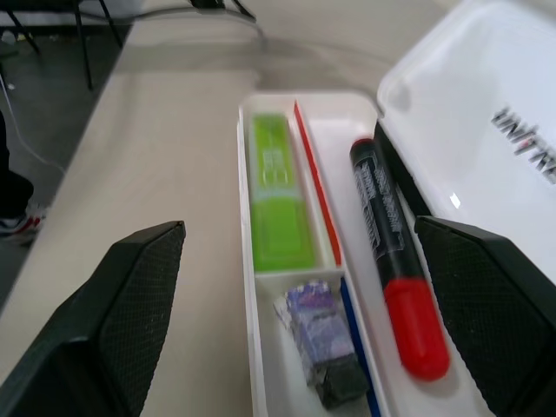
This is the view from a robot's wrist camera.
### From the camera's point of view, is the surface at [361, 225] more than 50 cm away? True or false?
False.

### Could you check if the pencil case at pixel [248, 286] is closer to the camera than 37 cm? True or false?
True.

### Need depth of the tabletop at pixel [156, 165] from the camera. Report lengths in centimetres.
21.4 cm.

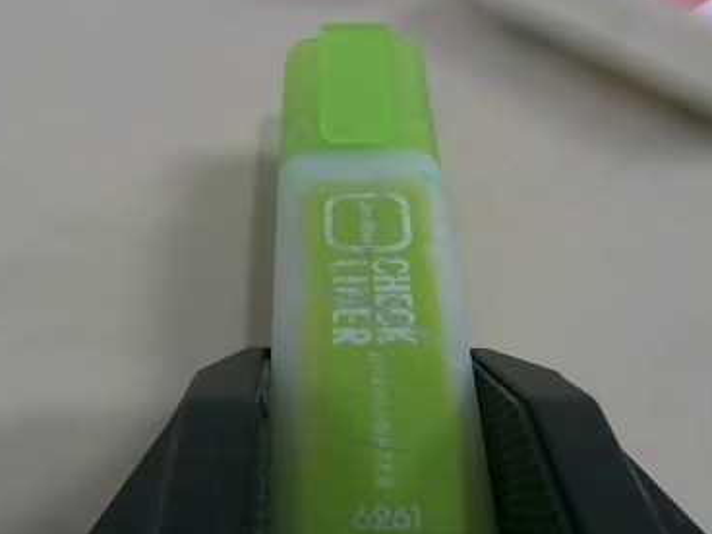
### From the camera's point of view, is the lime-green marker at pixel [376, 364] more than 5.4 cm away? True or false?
True.

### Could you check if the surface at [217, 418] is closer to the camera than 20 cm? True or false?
True.

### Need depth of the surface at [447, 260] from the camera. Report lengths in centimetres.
10.6 cm.

